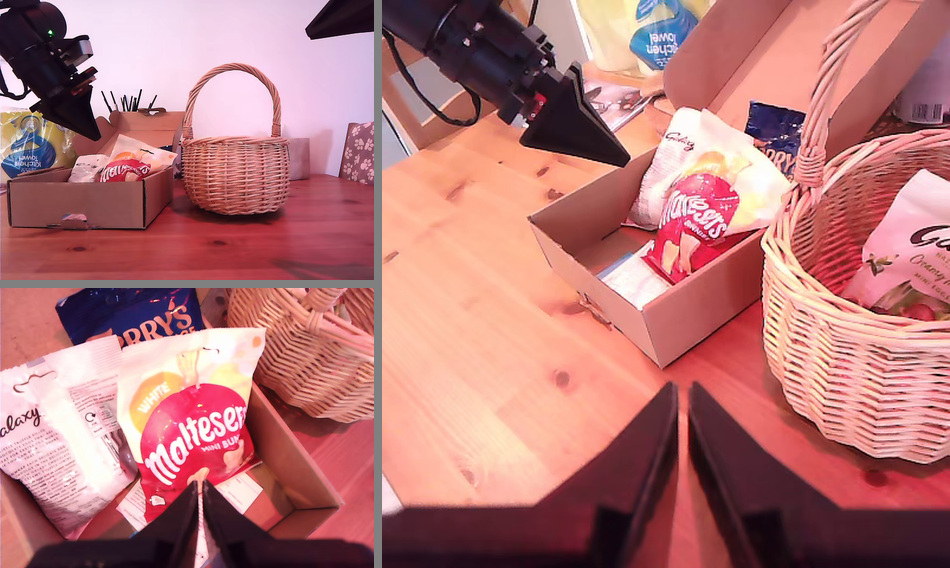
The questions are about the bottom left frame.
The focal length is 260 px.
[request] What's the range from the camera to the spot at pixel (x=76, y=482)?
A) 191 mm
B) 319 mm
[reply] A)
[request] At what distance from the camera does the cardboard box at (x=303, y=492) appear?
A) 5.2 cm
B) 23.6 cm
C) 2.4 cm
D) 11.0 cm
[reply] B)
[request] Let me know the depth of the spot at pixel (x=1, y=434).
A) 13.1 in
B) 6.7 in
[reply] B)
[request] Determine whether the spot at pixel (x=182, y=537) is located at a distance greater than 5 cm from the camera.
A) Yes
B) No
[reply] A)
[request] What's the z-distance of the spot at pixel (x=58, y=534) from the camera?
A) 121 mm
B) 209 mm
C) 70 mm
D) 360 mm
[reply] B)
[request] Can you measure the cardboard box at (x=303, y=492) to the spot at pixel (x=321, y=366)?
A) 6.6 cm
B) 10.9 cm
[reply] B)
